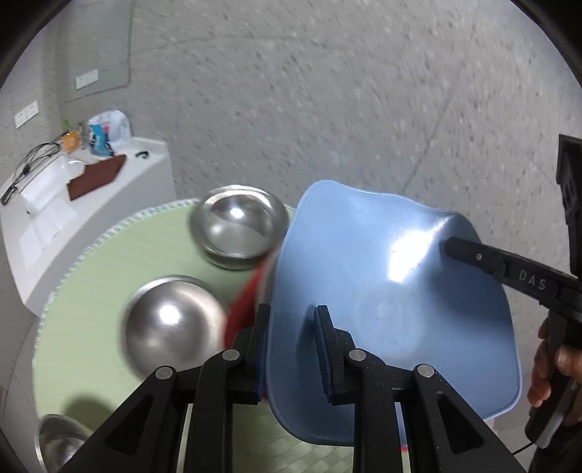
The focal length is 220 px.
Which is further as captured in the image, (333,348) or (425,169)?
(425,169)

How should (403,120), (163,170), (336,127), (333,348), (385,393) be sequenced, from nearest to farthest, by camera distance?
1. (385,393)
2. (333,348)
3. (403,120)
4. (336,127)
5. (163,170)

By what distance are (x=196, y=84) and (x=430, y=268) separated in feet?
1.81

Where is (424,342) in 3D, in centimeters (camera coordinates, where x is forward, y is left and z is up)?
(14.9, -11.1, -7.5)

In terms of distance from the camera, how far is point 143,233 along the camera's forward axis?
313 millimetres

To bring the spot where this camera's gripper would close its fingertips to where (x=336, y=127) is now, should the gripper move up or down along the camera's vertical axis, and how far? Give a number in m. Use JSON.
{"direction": "up", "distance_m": 0.262}

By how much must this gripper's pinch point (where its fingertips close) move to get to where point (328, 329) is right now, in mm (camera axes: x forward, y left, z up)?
(-38, -17, 1)

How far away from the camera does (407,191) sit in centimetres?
39.4

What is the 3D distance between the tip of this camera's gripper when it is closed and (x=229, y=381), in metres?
0.07

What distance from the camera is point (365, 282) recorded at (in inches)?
6.78

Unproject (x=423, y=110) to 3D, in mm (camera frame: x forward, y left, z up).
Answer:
(269, -221, 234)

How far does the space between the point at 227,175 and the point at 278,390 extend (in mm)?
553

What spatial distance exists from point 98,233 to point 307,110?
0.58m

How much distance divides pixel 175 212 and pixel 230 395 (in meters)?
0.36

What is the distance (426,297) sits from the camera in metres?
0.17

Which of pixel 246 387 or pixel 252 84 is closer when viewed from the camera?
pixel 246 387

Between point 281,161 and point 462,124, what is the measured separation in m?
0.38

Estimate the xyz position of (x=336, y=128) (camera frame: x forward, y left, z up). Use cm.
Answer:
(36.2, -8.4, 22.6)

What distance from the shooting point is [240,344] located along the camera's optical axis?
0.08 metres

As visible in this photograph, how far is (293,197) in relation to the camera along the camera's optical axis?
522mm

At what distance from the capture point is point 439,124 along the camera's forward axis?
0.27 meters

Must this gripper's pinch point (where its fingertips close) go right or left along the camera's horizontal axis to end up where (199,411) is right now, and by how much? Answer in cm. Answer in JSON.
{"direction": "left", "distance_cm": 2.4}

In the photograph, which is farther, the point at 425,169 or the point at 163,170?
the point at 163,170

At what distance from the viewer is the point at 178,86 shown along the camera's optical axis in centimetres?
38.0

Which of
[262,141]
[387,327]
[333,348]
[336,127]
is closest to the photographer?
[333,348]

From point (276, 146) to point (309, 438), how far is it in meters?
0.48

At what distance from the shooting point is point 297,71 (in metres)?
0.30
